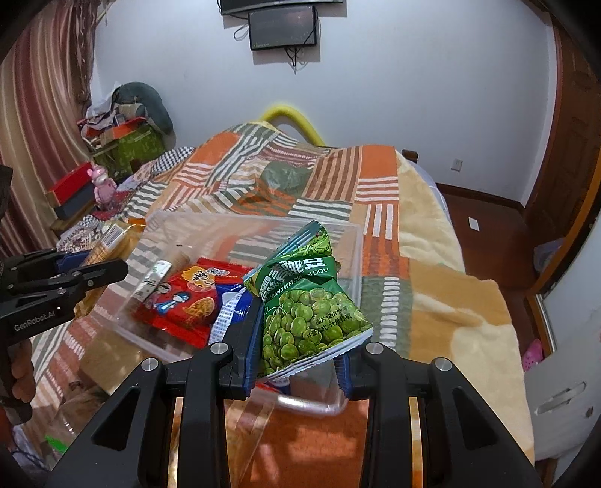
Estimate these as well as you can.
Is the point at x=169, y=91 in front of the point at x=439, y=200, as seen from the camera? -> no
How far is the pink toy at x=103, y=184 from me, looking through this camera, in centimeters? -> 80.3 centimetres
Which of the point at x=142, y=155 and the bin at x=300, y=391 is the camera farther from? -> the point at x=142, y=155
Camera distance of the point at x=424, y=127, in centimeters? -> 121.1 centimetres
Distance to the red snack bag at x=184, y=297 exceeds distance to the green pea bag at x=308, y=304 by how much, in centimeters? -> 10.9 centimetres
